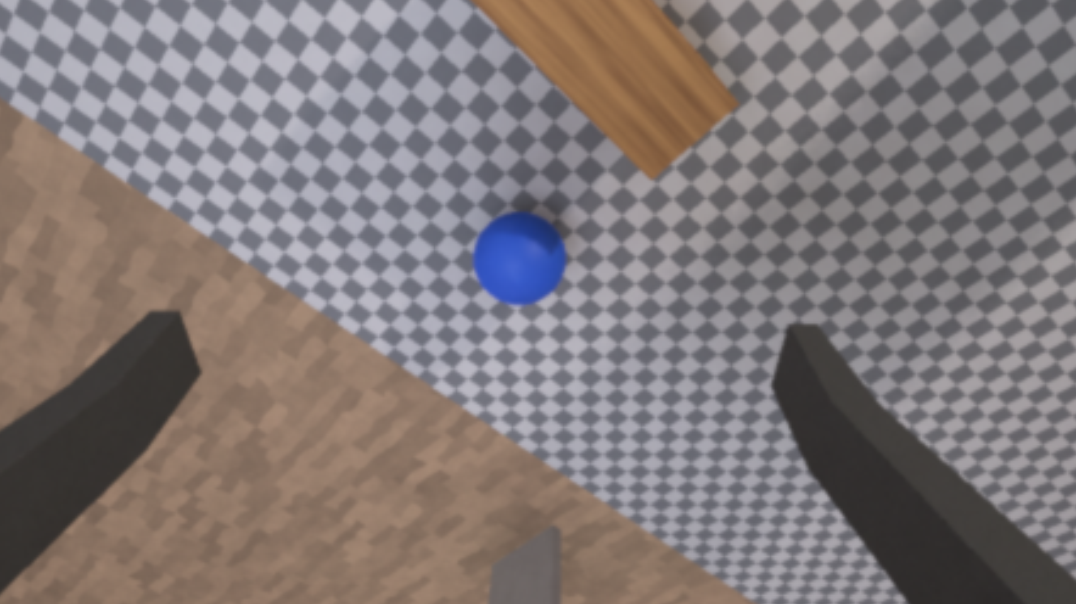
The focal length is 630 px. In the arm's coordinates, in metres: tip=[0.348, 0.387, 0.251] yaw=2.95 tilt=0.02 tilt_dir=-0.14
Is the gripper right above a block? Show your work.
Block: at (587, 23)
Where the gripper would land: (528, 95)
Gap right in the image: about 0.019 m
Gap up in the image: about 0.036 m
Image right, in the arm's axes = (cos(yaw), sin(yaw)) = (cos(2.95), sin(2.95)) = (-0.982, 0.190)
Image up, in the arm's axes = (-sin(yaw), cos(yaw)) = (-0.190, -0.982)
Move = gap right * image right + gap up * image up = 0.019 * (-0.982, 0.190) + 0.036 * (-0.190, -0.982) = (-0.025, -0.032) m
Target = tip + move = (0.348, 0.387) + (-0.025, -0.032) = (0.323, 0.355) m
Distance to move = sqrt((-0.025)^2 + (-0.032)^2) = 0.041 m
Lined up (within 0.02 m)? 0.041 >= 0.02, so no
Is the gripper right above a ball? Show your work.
Ball: at (519, 259)
Where the gripper would land: (528, 95)
Gap right in the image: about -0.002 m
Gap up in the image: about -0.053 m
Image right, in the arm's axes = (cos(yaw), sin(yaw)) = (cos(2.95), sin(2.95)) = (-0.982, 0.190)
Image up, in the arm's axes = (-sin(yaw), cos(yaw)) = (-0.190, -0.982)
Move = gap right * image right + gap up * image up = -0.002 * (-0.982, 0.190) + (-0.053) * (-0.190, -0.982) = (0.012, 0.052) m
Target = tip + move = (0.348, 0.387) + (0.012, 0.052) = (0.360, 0.439) m
Distance to move = sqrt(0.012^2 + 0.052^2) = 0.053 m
Lined up (within 0.02 m)? 0.053 >= 0.02, so no
